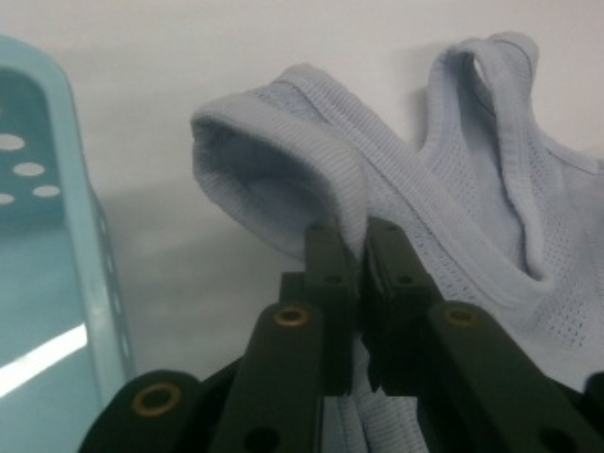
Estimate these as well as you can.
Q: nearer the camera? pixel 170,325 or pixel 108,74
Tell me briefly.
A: Closer: pixel 170,325
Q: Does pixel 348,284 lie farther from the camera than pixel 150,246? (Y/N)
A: N
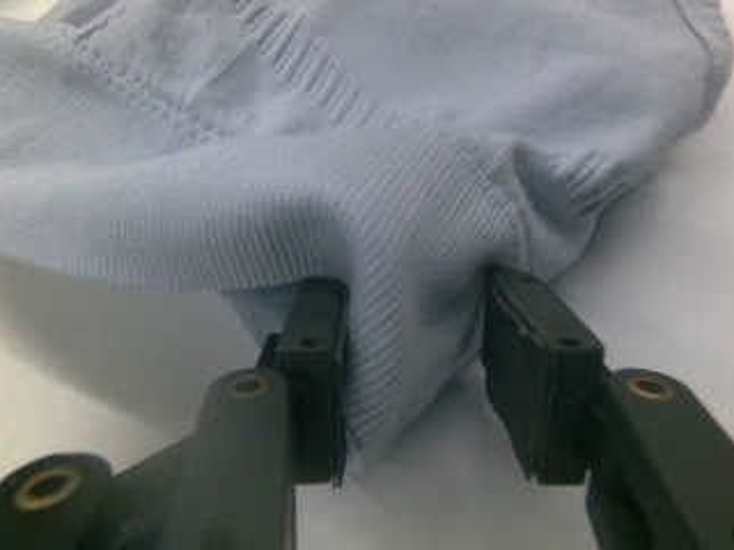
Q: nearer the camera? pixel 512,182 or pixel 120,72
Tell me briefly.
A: Closer: pixel 512,182
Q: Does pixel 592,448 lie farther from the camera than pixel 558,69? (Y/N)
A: N
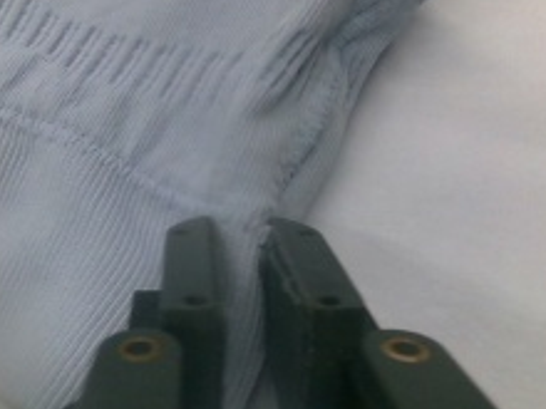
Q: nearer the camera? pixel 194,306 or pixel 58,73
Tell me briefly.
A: Closer: pixel 194,306
